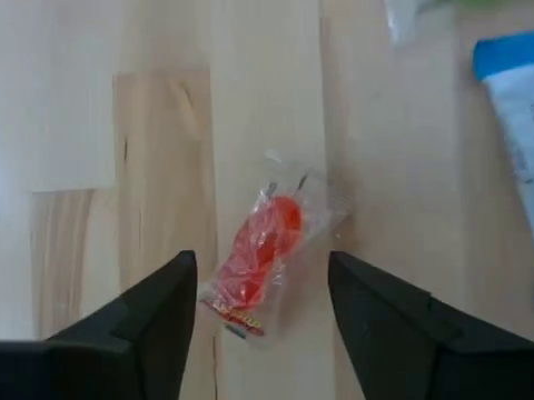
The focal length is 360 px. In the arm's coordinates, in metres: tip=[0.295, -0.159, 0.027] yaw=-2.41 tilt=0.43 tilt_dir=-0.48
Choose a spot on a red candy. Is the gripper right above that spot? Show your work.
Red candy: at (259, 255)
Spot straight below the gripper: (269, 257)
Gap right in the image: about -0.004 m
Gap up in the image: about 0.001 m
Image right, in the arm's axes = (cos(yaw), sin(yaw)) = (cos(-2.41), sin(-2.41)) = (-0.744, -0.668)
Image up, in the arm's axes = (-sin(yaw), cos(yaw)) = (0.668, -0.744)
Move = gap right * image right + gap up * image up = -0.004 * (-0.744, -0.668) + 0.001 * (0.668, -0.744) = (0.004, 0.002) m
Goal = tip + move = (0.295, -0.159) + (0.004, 0.002) = (0.299, -0.157) m
Length of the move = sqrt(0.004^2 + 0.002^2) = 0.004 m
Lined up (within 0.02 m)? 0.004 < 0.02, so yes
